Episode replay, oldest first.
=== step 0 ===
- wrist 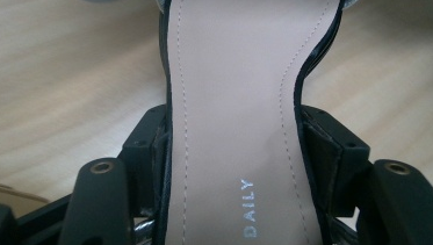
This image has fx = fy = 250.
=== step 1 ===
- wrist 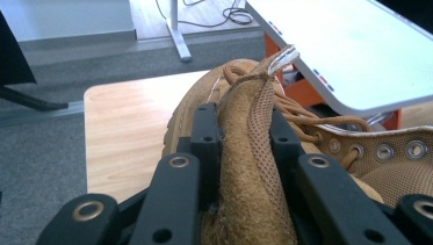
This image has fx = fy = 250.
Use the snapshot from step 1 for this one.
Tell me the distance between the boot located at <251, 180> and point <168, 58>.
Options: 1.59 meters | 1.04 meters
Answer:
1.59 meters
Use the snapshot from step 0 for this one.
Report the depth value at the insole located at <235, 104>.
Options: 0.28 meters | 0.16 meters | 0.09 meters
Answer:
0.09 meters
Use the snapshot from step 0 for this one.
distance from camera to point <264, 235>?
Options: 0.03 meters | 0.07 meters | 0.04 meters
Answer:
0.07 meters
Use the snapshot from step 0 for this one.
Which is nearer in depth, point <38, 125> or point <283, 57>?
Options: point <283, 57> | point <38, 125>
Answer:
point <283, 57>
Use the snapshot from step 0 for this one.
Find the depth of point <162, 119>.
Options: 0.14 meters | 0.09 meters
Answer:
0.09 meters
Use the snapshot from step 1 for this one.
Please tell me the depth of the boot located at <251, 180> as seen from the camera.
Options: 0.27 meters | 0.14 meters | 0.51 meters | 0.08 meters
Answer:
0.08 meters
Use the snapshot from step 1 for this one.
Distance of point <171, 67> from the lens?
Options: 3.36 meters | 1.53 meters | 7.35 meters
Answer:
1.53 meters
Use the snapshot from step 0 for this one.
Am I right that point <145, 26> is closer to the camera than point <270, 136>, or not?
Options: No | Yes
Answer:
No
